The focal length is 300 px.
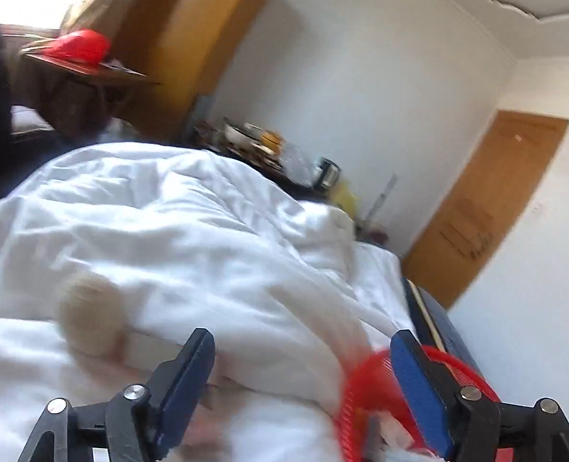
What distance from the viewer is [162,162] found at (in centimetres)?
71.4

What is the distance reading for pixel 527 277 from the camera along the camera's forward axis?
119.1 cm

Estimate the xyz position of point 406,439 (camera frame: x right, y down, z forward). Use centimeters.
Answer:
(15.7, 27.0, 28.6)

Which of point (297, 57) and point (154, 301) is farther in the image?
point (297, 57)

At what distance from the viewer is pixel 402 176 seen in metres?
2.280

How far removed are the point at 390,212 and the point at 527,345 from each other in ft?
5.244

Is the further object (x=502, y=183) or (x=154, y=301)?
(x=502, y=183)

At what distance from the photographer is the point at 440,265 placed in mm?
1973

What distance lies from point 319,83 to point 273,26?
621 mm

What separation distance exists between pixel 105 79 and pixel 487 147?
276.5cm

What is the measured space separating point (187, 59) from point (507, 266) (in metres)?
2.462

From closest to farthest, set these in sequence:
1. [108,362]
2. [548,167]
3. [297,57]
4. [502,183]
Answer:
[108,362], [548,167], [502,183], [297,57]

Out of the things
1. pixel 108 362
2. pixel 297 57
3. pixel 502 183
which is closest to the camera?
pixel 108 362

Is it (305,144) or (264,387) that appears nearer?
(264,387)

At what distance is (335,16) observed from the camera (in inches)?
72.74

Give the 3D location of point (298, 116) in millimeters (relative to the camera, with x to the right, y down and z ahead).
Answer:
(101, -895, 2178)

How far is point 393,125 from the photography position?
213.4cm

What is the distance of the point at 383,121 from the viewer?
6.993 feet

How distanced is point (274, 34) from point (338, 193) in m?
1.395

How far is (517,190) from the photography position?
1.488m

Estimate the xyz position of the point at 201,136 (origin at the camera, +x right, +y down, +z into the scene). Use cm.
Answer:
(-58.2, -66.7, 192.4)

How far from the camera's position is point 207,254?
1.138ft

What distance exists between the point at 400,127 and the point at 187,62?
1685mm
